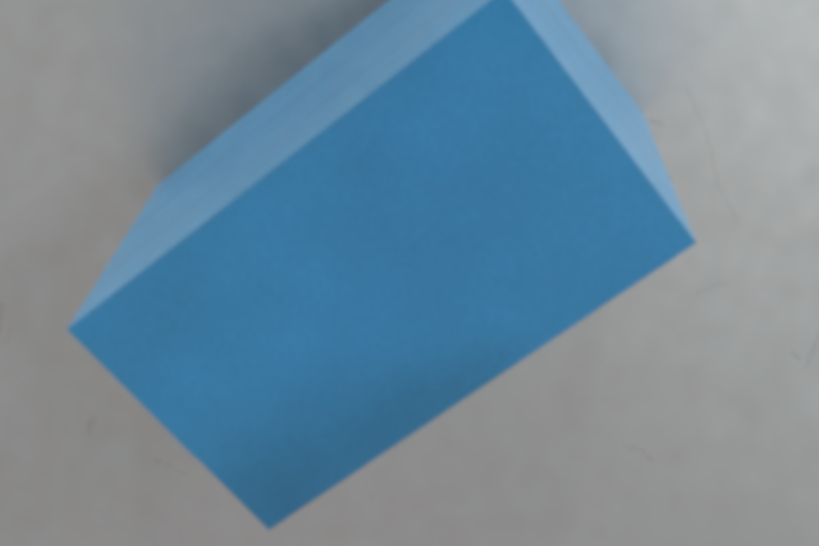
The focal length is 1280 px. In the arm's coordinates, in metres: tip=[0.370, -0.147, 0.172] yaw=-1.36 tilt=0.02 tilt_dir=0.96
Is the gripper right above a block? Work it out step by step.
Block: pixel (384, 232)
Spot straight below the gripper: (459, 189)
Offset right in the image ≈ -0.011 m
Offset up in the image ≈ -0.007 m
Image right, in the arm's axes = (cos(yaw), sin(yaw)) = (cos(-1.36), sin(-1.36)) = (0.209, -0.978)
Image up, in the arm's axes = (-sin(yaw), cos(yaw)) = (0.978, 0.209)
Move = offset right × image right + offset up × image up = -0.011 × (0.209, -0.978) + (-0.007) × (0.978, 0.209) = (-0.009, 0.009) m
Goal = tip + move = (0.370, -0.147) + (-0.009, 0.009) = (0.361, -0.138) m
Length of the move = √((-0.009)² + 0.009²) = 0.013 m
Lined up (within 0.02 m)? 0.013 < 0.02, so yes
